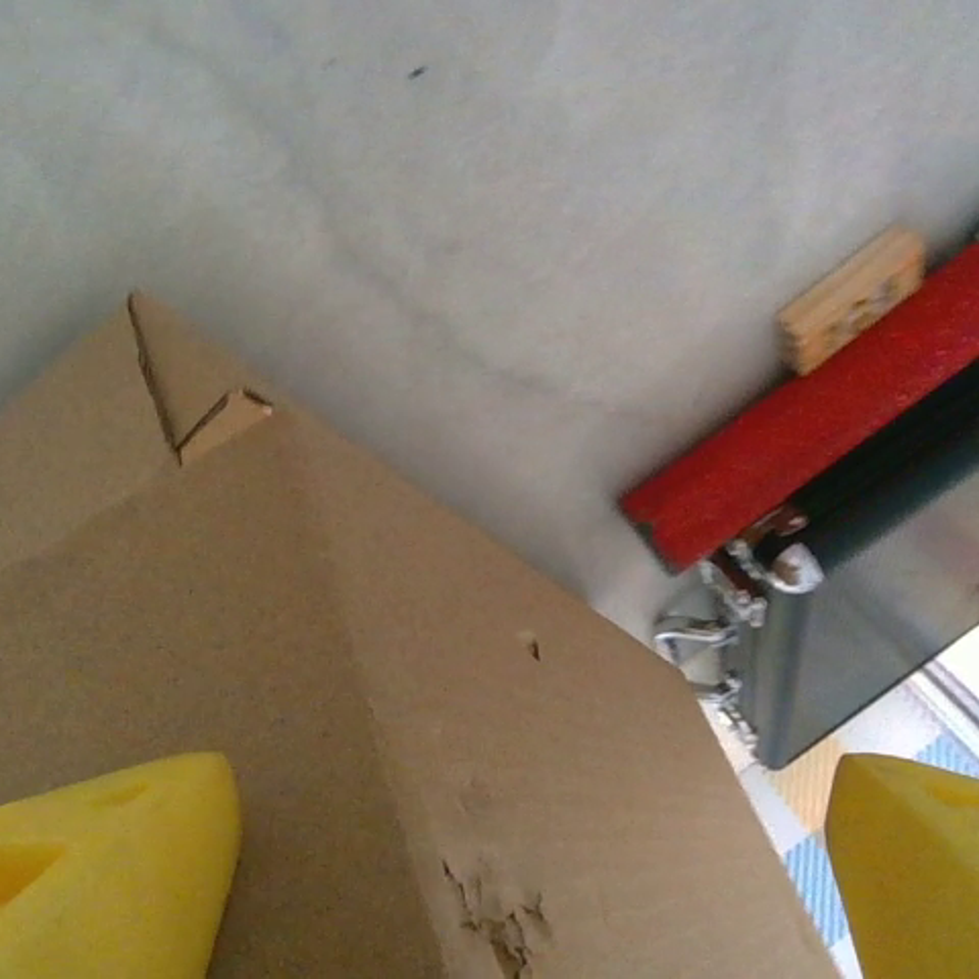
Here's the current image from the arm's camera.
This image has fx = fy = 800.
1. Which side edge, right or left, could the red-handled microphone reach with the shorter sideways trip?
right
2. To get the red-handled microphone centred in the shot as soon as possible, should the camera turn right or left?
right
